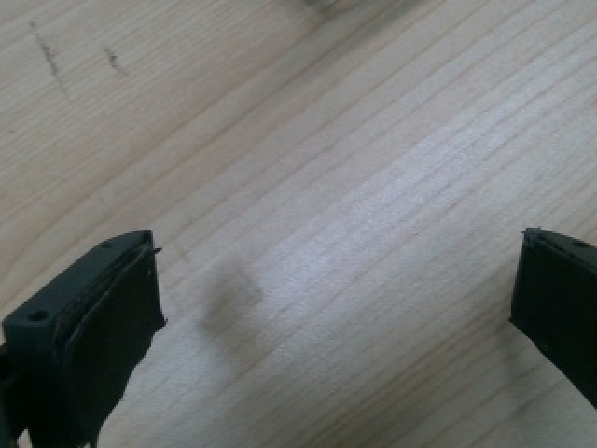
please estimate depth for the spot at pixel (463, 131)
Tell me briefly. Depth: 122 millimetres.
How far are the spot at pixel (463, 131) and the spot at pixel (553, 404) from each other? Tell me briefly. Roughly 77 millimetres in a straight line.
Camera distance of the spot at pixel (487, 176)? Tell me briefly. Around 118 millimetres.
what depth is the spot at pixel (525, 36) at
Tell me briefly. Somewhere near 127 millimetres.
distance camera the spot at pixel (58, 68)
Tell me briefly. 148 millimetres or so.
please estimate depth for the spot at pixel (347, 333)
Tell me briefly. Around 112 millimetres.
